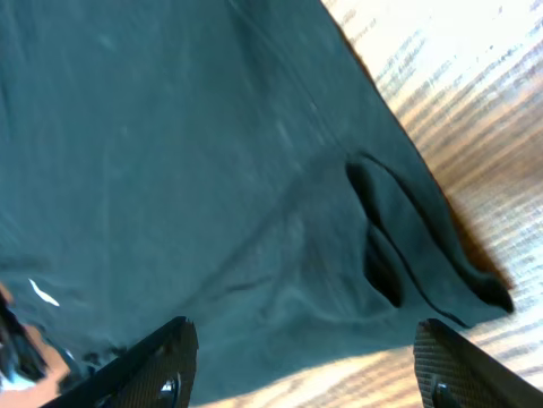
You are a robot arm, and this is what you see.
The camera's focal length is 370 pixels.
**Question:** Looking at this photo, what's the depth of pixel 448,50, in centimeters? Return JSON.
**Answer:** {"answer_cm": 9.8}

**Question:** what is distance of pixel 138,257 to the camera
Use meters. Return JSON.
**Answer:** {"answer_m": 0.257}

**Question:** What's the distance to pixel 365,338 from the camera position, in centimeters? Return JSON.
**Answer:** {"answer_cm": 16.0}

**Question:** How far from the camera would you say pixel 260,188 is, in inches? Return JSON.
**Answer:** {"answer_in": 6.4}

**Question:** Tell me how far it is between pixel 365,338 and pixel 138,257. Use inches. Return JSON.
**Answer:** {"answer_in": 6.5}

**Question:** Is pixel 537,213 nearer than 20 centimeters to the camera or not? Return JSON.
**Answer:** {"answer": true}

